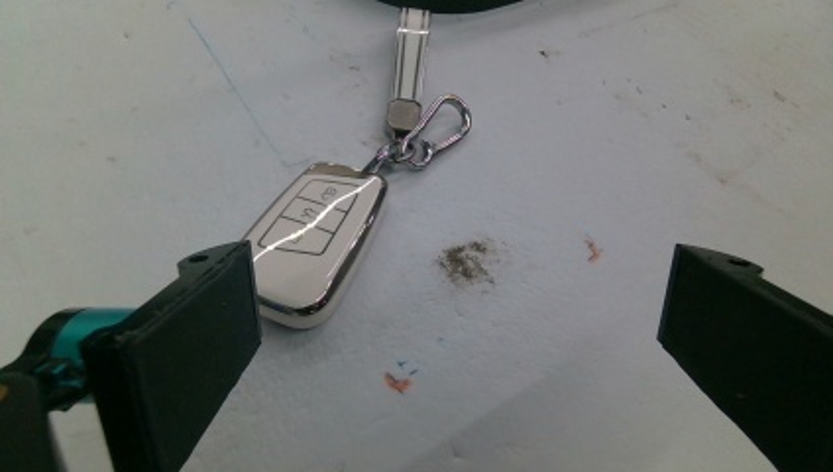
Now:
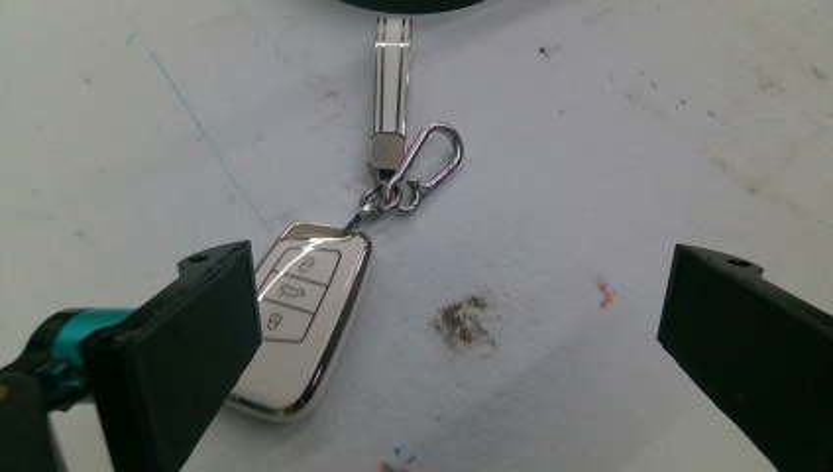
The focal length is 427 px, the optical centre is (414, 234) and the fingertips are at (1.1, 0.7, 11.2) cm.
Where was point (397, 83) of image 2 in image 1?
[415, 62]
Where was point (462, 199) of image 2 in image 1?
[468, 163]
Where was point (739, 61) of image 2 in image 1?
[713, 80]
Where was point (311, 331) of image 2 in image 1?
[330, 247]
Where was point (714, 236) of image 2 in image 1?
[689, 215]
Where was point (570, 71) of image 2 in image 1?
[567, 72]
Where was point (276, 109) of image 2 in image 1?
[302, 74]
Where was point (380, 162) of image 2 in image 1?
[397, 123]
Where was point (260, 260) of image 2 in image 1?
[283, 190]
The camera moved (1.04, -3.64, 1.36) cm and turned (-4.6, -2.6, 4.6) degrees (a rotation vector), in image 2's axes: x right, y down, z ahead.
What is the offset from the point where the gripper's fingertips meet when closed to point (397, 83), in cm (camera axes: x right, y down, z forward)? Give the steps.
Match in image 1: (415, 62)
Lens distortion: small
Corrected for the turn = (415, 62) rotated by (4.6, 2.6, -4.6) degrees = (419, 20)
Parallax in y = 20 - 83 = -63 px
Pixels from centre = 20 - 234 = -214 px
Depth = (focal length · move down - pixels from centre · move ahead) / parallax = (427 · (-3.64) - (-214) · 1.36) / (-63) = (-1554.28 - (-291.04)) / (-63) = -1263.24 / (-63) = 20.1 cm
Right of the camera = (x - centre x) · depth / focal length = (397 - 414) · 20.1 / 427 = -0.8 cm
Down from the camera = (y - centre y) · depth / focal length = (83 - 234) · 20.1 / 427 = -7.1 cm
From the fingertips = (right, down, depth) - fingertips = (-0.8, -7.1, 20.1) - (1.1, 0.7, 11.2) = (-1.9, -7.8, 8.9) cm
Between the fingers? no
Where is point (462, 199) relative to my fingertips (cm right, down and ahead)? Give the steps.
Match in image 1: (468, 163)
Lens distortion: small
Corrected for the turn = (468, 163) rotated by (4.6, 2.6, -4.6) degrees = (481, 122)
Parallax in y = 122 - 199 = -77 px
Pixels from centre = 122 - 234 = -112 px
Depth = (focal length · move down - pixels from centre · move ahead) / parallax = (427 · (-3.64) - (-112) · 1.36) / (-77) = (-1554.28 - (-152.32)) / (-77) = -1401.96 / (-77) = 18.2 cm
Right of the camera = (x - centre x) · depth / focal length = (462 - 414) · 18.2 / 427 = 2.0 cm
Down from the camera = (y - centre y) · depth / focal length = (199 - 234) · 18.2 / 427 = -1.5 cm
From the fingertips = (right, down, depth) - fingertips = (2.0, -1.5, 18.2) - (1.1, 0.7, 11.2) = (0.9, -2.2, 7.0) cm
Between the fingers? no
